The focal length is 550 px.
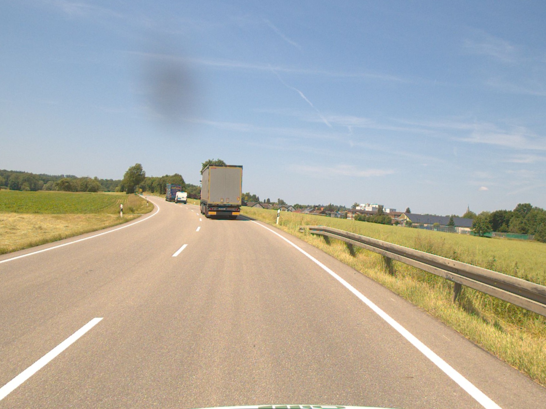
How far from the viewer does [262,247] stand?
60.1ft

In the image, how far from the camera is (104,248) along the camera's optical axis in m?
17.4

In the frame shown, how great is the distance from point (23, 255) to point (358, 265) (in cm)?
887

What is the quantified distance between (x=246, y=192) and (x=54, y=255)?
26.1 metres

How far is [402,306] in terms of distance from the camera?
26.9ft

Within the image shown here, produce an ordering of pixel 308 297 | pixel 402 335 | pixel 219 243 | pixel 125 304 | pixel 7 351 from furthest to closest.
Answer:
pixel 219 243, pixel 308 297, pixel 125 304, pixel 402 335, pixel 7 351

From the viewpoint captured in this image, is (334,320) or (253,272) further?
(253,272)

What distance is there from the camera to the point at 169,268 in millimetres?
12393

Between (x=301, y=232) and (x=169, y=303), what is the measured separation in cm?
1750

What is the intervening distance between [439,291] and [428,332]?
7.60 feet

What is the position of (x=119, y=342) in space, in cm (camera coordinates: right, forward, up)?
(-165, 594, -142)

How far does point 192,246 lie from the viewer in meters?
18.4

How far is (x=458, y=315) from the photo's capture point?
740cm

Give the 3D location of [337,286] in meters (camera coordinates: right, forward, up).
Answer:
(1.19, 10.21, -1.44)

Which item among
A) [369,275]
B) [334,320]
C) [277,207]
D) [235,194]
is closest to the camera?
[334,320]

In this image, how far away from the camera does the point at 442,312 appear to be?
7.81 m

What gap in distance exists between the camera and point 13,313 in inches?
296

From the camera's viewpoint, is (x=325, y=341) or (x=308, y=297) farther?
(x=308, y=297)

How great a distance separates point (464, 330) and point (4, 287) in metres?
7.60

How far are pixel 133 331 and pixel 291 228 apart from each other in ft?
74.2

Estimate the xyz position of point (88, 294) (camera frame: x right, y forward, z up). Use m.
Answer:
(-3.02, 9.01, -1.40)

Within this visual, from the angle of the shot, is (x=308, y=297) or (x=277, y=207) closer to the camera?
(x=308, y=297)

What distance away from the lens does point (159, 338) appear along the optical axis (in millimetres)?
6235
